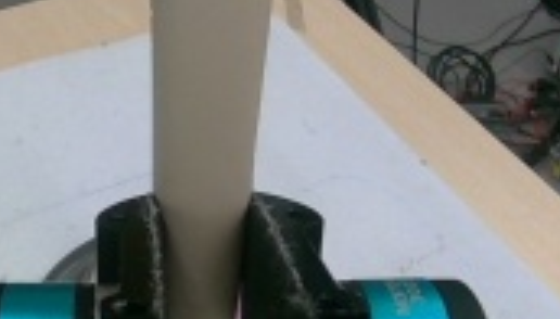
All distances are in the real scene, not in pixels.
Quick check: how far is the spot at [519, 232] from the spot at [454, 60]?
49.5 inches.
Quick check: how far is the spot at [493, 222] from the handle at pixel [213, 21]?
14.9 inches.
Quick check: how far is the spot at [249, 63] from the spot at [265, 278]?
1.1 inches.
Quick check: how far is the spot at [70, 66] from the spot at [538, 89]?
51.4 inches.
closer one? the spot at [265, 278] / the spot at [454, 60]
The spot at [265, 278].
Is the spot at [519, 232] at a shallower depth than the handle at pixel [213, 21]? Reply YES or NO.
NO.
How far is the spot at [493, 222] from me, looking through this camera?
17.3 inches.
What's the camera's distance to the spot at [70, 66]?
19.2 inches.
